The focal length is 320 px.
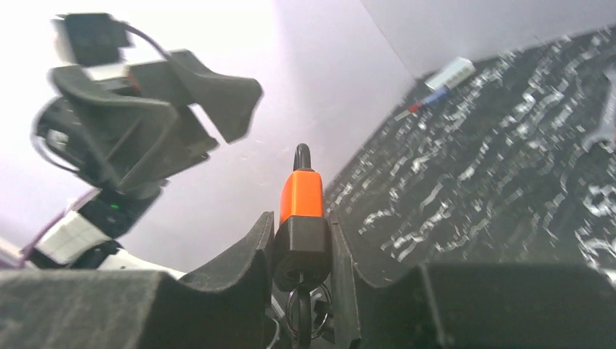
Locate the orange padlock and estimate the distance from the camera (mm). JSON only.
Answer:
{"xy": [301, 195], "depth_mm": 133}

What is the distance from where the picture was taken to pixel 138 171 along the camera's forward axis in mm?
211

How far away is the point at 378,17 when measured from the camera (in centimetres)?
89.8

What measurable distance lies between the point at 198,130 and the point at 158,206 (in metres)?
0.530

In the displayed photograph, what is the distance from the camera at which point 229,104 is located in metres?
0.258

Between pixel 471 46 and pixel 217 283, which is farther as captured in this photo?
pixel 471 46

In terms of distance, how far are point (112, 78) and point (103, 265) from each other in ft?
1.244

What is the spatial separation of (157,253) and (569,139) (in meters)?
0.830

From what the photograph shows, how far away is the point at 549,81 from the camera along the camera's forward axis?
54.1 cm

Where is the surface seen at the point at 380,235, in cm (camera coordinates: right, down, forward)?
(12.7, 10.2, 56.0)

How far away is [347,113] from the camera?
91.8cm

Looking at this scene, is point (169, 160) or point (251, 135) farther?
point (251, 135)

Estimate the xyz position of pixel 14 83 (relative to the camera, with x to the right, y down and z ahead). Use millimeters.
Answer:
(-580, -185, 616)

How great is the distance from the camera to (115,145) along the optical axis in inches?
8.62

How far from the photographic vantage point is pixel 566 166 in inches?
15.91

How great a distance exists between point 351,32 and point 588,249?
30.24 inches

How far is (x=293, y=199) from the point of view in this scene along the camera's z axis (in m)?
0.132

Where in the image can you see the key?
(300, 320)

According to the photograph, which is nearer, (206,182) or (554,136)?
(554,136)
